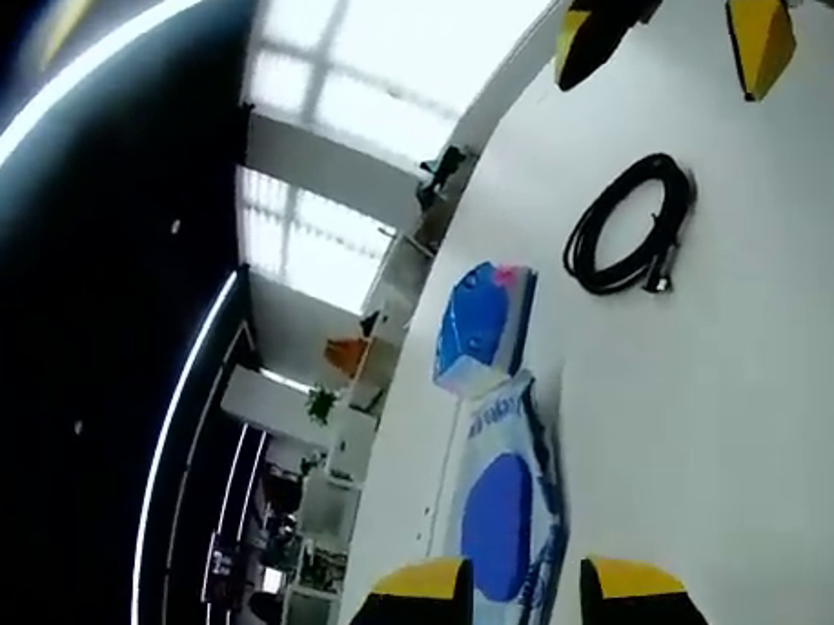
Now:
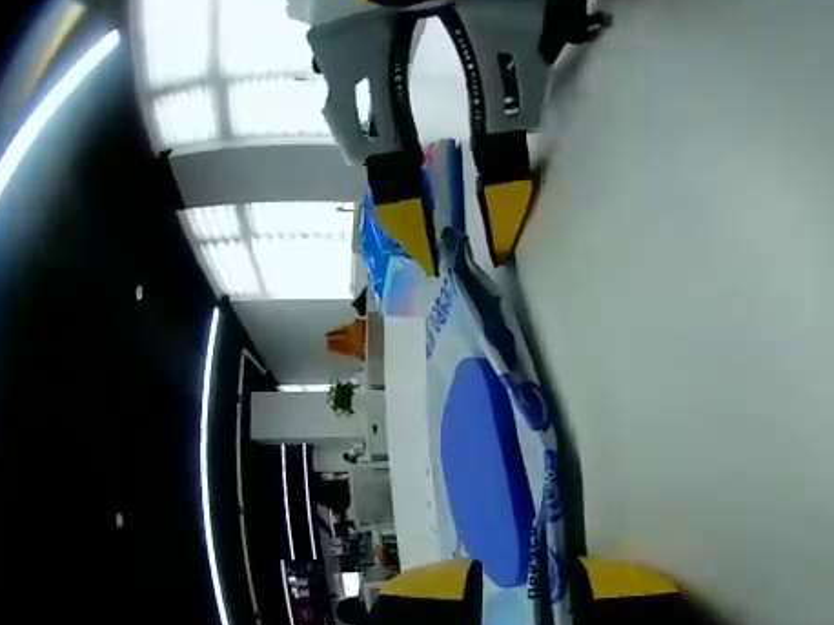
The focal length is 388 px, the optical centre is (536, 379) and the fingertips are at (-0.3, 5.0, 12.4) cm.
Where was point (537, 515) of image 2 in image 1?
[533, 559]
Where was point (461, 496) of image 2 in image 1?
[473, 550]
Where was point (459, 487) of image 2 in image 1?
[473, 547]
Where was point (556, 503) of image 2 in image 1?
[552, 552]
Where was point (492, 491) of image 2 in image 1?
[502, 548]
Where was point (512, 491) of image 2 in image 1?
[519, 548]
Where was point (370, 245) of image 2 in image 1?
[453, 338]
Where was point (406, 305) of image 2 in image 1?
[458, 383]
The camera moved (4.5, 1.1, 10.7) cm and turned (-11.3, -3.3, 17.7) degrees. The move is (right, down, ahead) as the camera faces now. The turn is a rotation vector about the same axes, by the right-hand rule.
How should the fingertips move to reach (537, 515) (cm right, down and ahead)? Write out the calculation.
In image 1: (533, 559)
Lens distortion: too large to triangulate
Depth by eye ≈ 14.0 cm
Right of the camera ≈ 0.1 cm
Down from the camera ≈ 5.1 cm
From the fingertips = (right, down, depth) − fingertips = (0.1, 5.1, 14.0) − (-0.3, 5.0, 12.4) = (0.4, 0.1, 1.6) cm
Between the fingers? no
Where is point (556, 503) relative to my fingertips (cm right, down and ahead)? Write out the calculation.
In image 1: (552, 552)
Lens distortion: too large to triangulate
Depth by eye ≈ 13.2 cm
Right of the camera ≈ 0.7 cm
Down from the camera ≈ 4.4 cm
From the fingertips = (right, down, depth) − fingertips = (0.7, 4.4, 13.2) − (-0.3, 5.0, 12.4) = (1.0, -0.6, 0.8) cm
Between the fingers? maybe
